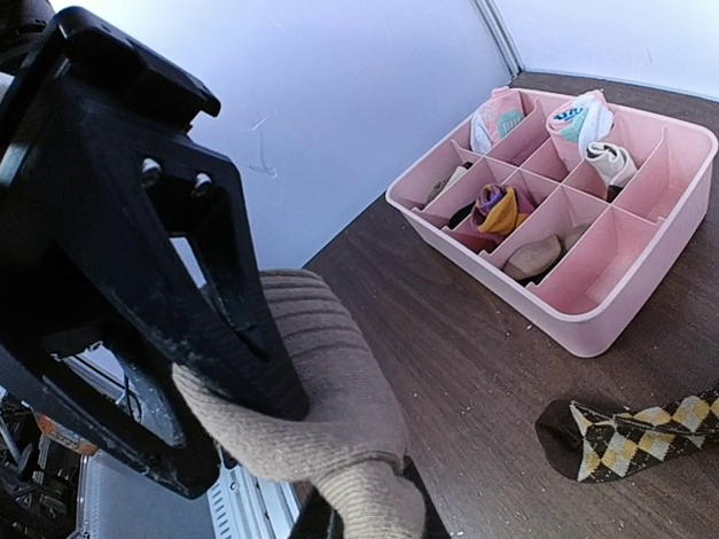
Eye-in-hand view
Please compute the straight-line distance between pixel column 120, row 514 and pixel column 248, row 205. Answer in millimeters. 584mm.
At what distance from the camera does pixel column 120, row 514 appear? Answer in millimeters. 484mm.
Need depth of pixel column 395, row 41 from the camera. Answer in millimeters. 582mm.
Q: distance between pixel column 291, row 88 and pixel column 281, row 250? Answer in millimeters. 277mm.
